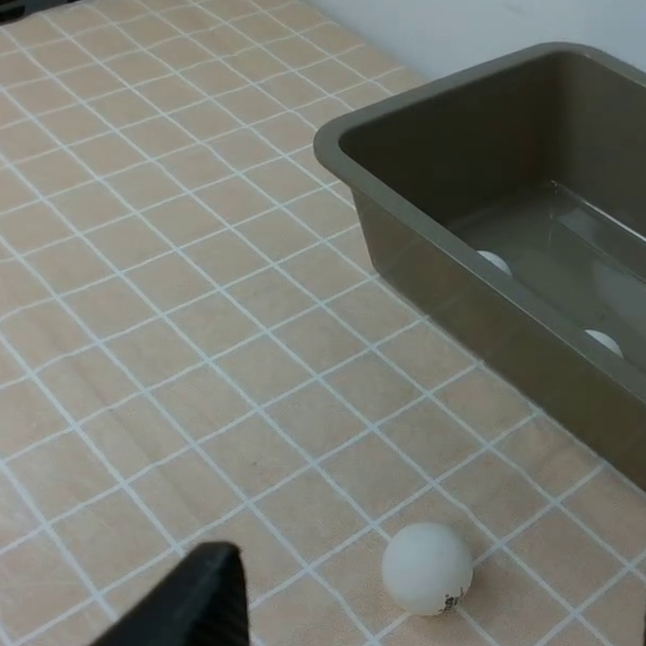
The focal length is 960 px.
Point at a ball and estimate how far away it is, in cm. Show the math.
Pixel: (425, 561)
Endpoints: (394, 536), (459, 601)
Size in pixels = √((459 - 394)² + (601 - 536)²) = 92 px
Real size ≈ 3.9 cm
Distance from the camera = focal length × real size / size in pixels = 960 × 3.9 / 92 = 40.7 cm
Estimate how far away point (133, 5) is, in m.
0.827
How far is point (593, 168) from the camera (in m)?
0.651
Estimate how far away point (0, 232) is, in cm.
59.9
